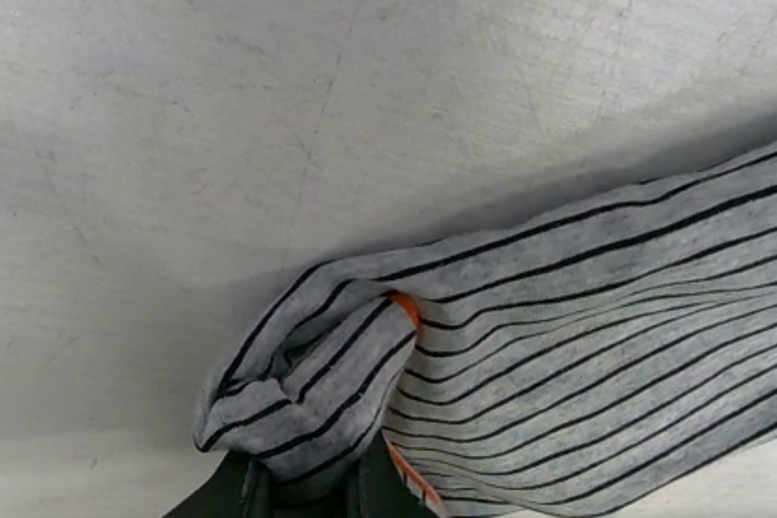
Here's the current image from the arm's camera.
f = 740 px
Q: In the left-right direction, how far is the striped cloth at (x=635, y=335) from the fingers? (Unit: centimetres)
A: right by 6.2
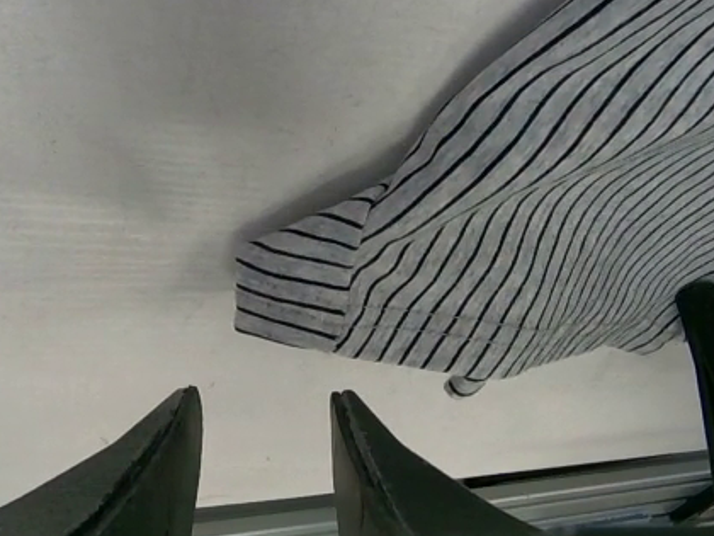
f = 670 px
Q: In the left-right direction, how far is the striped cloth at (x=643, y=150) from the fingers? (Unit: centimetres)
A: right by 10.2
